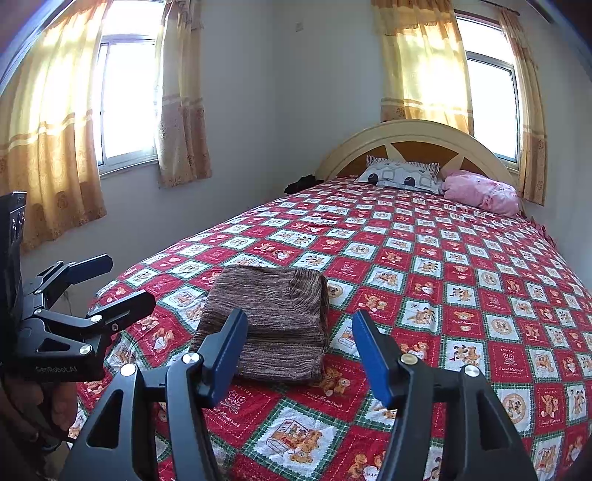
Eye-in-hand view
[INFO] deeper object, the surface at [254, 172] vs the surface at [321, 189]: the surface at [254, 172]
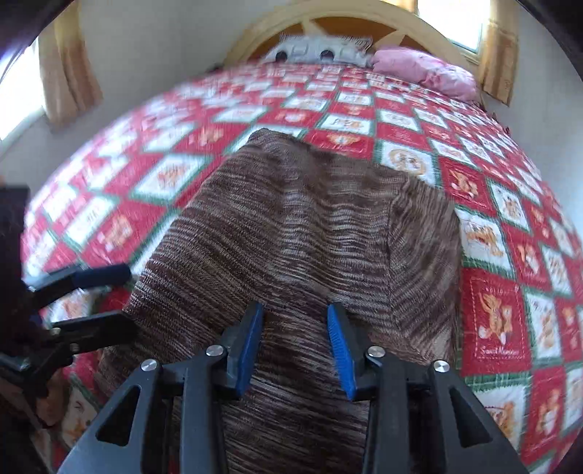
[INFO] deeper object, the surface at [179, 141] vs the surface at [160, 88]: the surface at [160, 88]
